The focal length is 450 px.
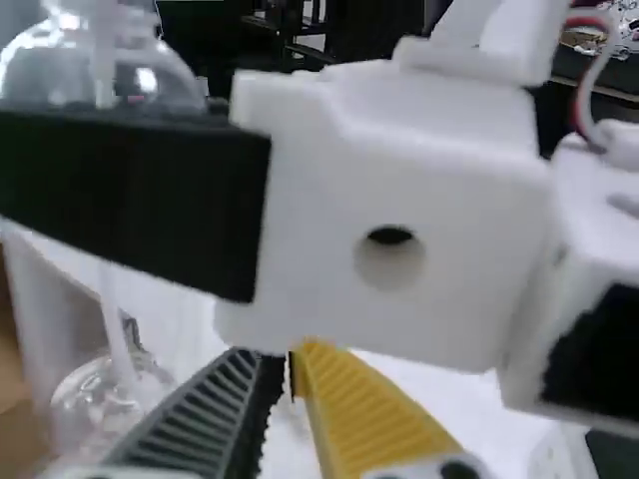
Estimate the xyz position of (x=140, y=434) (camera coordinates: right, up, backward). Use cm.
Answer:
(-3.3, -3.5, -8.3)

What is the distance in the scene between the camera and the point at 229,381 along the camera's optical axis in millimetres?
101

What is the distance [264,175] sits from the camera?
62mm

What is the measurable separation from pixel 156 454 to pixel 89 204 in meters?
0.045

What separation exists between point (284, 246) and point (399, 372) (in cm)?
24.6

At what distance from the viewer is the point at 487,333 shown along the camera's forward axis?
0.069 m

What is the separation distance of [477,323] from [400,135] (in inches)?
1.22

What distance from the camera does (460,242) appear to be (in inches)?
2.52

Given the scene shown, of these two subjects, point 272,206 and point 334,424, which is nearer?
point 272,206

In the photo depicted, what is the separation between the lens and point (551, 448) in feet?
0.811

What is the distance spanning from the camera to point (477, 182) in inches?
2.37

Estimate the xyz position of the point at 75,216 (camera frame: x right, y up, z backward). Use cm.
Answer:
(-3.7, 0.4, -6.9)

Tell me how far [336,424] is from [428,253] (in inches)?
1.88

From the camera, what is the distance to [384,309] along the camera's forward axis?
70 mm

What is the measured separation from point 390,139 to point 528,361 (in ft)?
0.119

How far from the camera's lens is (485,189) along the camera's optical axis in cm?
6.0

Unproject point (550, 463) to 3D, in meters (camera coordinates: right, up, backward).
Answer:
(0.123, -0.118, -0.241)

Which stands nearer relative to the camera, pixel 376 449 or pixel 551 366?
pixel 551 366

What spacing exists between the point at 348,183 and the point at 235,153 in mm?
16

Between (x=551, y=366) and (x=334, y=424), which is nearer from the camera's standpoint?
(x=551, y=366)

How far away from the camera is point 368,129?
0.061 meters
